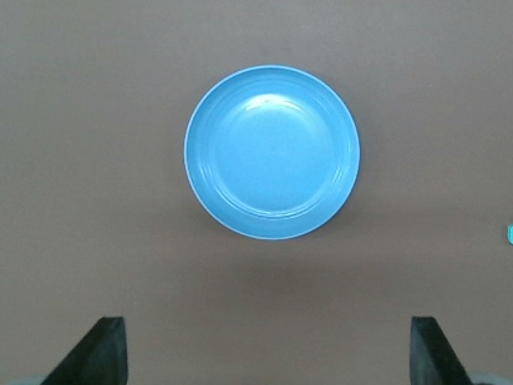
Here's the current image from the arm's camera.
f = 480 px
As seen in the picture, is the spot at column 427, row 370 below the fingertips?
yes

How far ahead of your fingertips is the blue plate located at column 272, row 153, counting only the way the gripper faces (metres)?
0.400 metres

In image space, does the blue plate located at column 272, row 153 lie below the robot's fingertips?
no

